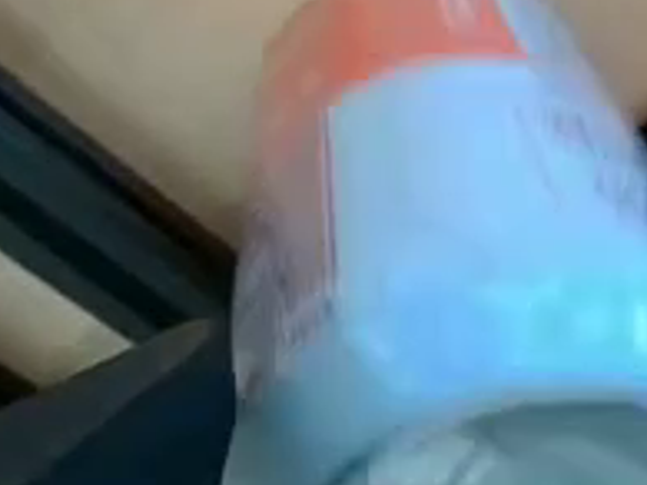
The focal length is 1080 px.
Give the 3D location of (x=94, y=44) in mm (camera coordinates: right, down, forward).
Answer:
(-43, -38, 212)

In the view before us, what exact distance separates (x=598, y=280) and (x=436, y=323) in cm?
1.8

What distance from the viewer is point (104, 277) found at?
0.224 metres

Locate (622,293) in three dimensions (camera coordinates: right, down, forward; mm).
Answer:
(31, 5, 108)

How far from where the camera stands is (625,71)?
218mm

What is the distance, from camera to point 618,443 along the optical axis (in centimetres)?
11.1

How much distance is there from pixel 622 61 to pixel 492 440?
0.430 feet

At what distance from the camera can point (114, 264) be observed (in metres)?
0.221

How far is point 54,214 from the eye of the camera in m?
0.215

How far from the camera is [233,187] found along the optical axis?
0.230 metres

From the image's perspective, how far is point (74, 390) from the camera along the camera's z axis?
0.296 feet

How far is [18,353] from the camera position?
0.236 metres

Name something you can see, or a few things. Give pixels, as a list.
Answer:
- orange band (383, 24)

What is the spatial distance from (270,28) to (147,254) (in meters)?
0.051
